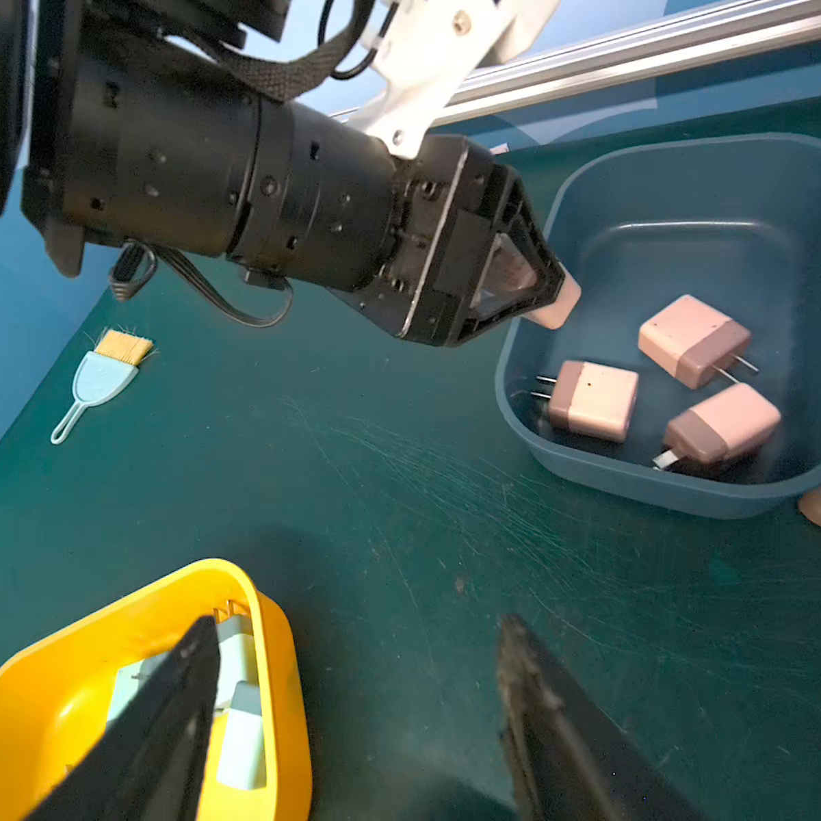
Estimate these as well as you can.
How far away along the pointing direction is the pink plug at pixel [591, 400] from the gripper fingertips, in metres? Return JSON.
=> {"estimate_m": 0.210}
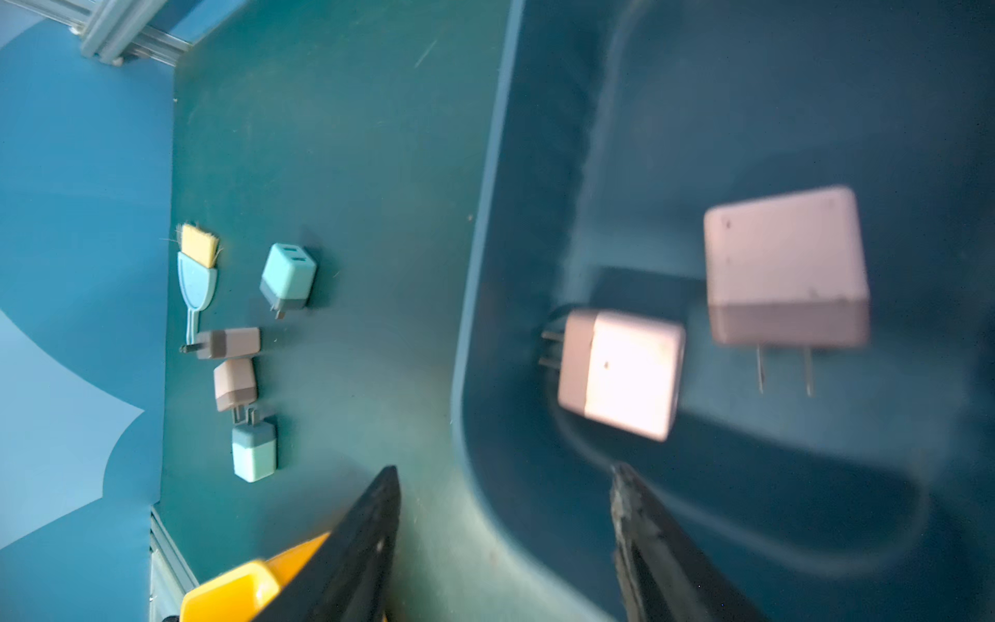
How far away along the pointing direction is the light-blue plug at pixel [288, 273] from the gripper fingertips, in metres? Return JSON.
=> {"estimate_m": 0.214}
